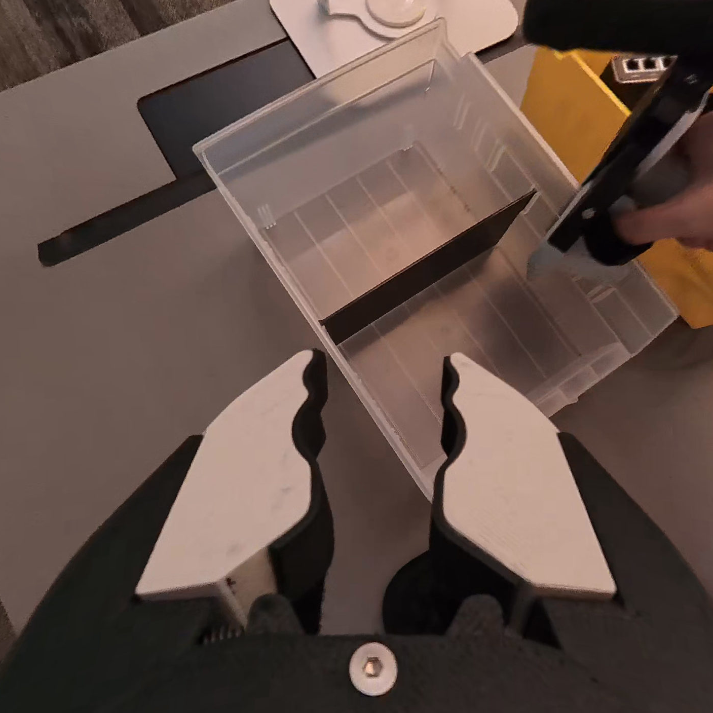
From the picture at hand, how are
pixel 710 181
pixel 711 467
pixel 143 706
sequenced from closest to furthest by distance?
1. pixel 143 706
2. pixel 710 181
3. pixel 711 467

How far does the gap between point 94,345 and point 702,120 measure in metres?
0.454

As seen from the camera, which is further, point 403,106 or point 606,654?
point 403,106

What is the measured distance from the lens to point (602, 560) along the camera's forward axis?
0.061 meters

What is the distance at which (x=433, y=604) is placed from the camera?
296 mm

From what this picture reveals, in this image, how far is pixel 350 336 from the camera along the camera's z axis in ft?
1.207

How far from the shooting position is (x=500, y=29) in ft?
1.451

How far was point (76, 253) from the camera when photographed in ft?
1.284

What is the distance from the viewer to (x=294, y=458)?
0.086 m

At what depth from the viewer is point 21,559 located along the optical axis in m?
0.329

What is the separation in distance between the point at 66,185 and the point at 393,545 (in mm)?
435

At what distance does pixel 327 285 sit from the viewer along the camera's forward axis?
38.1cm

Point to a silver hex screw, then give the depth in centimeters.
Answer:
[372,670], 4.9 centimeters

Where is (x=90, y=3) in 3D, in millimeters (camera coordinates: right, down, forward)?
(-789, -1059, 1390)

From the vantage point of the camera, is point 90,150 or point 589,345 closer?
point 589,345

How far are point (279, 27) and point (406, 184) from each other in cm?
21.4

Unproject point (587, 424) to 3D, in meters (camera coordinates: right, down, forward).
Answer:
(0.209, 0.062, 0.346)

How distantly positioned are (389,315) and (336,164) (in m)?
0.143
